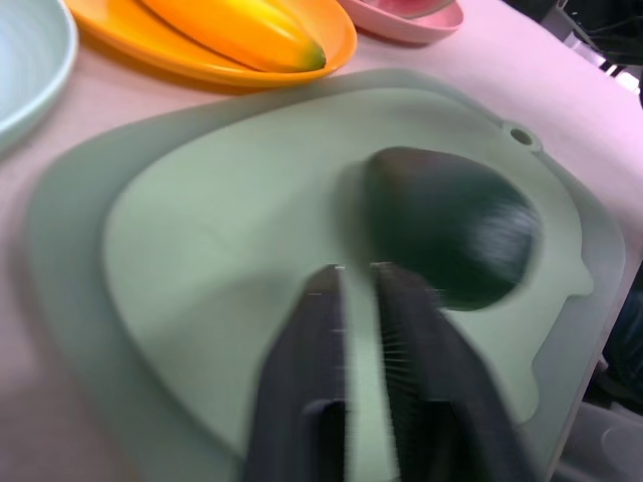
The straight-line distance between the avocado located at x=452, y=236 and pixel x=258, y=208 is 7.9 centimeters.
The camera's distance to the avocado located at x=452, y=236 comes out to 14.4 centimeters.
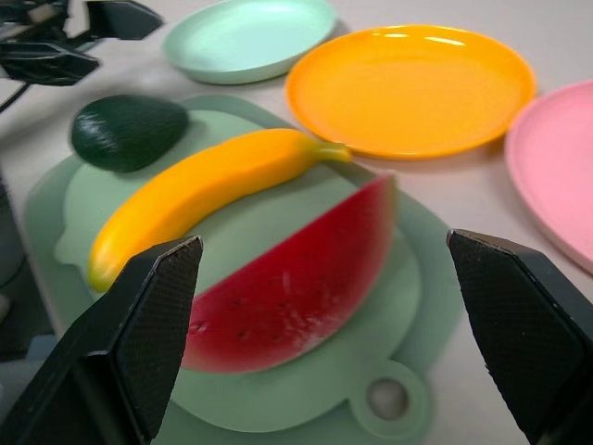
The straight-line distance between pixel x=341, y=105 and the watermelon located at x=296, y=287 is 20.2 centimeters.
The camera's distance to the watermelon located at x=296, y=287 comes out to 16.0 centimeters.
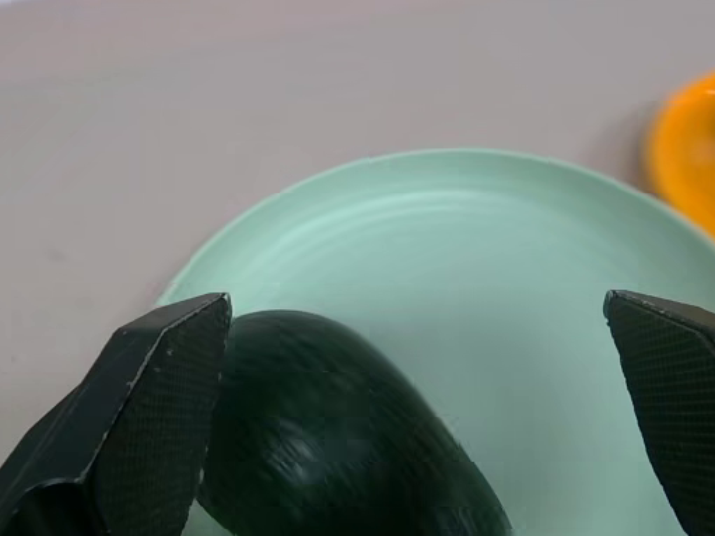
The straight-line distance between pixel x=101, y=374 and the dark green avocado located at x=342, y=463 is 7.0 centimeters.
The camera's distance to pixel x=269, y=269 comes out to 22.6 centimeters.
